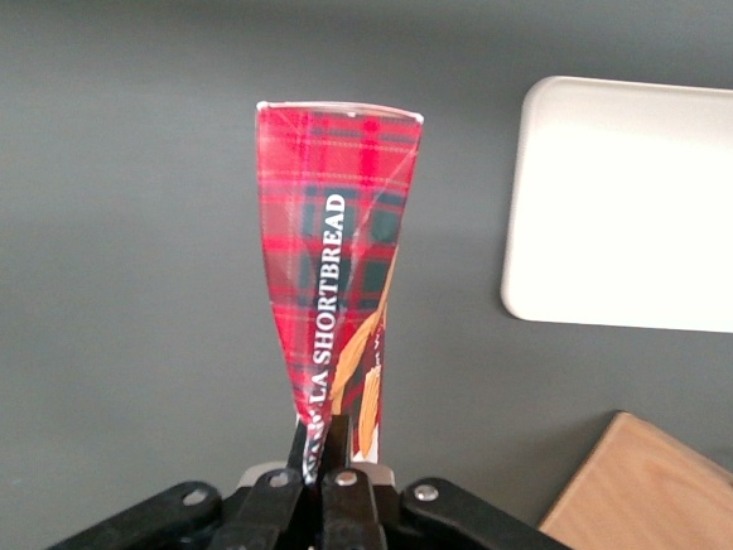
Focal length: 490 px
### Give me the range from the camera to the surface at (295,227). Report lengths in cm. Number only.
12.0

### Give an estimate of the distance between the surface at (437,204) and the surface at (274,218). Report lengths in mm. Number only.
438

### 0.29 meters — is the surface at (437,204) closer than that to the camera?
no

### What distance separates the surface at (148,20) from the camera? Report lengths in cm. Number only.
49.6

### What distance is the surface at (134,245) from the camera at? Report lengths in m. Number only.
0.538

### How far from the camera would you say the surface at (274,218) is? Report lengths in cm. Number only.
12.2

